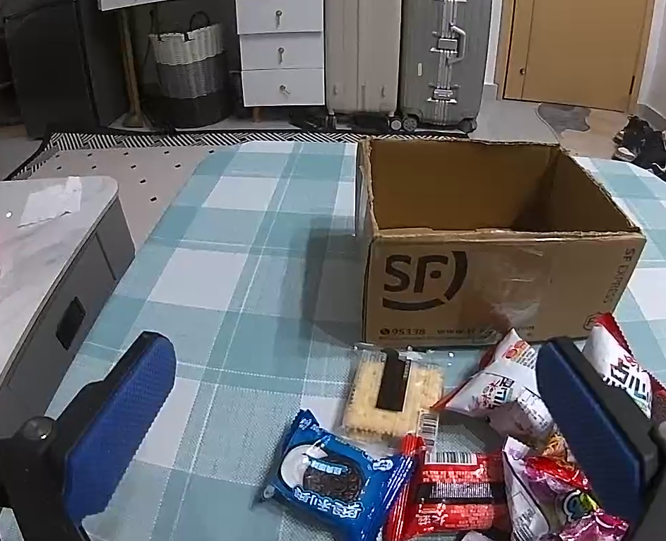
distance from camera to pixel [348, 281] (centimeters)	45.8
distance from camera to the checked table located at [241, 263] (centimeters)	47.9
camera range to the open cardboard box located at [498, 235] (centimeters)	30.1
spatial distance the checked table located at [241, 263] to the open cardboard box located at [498, 235] (centimeters)	28.6
distance from pixel [162, 197] to pixel [607, 72] (centimeters)	278.9
pixel [185, 40] observed depth (centimeters)	185.0
camera-to-pixel [618, 18] distance (centimeters)	201.8
estimated depth of pixel [450, 490] (centimeters)	24.8
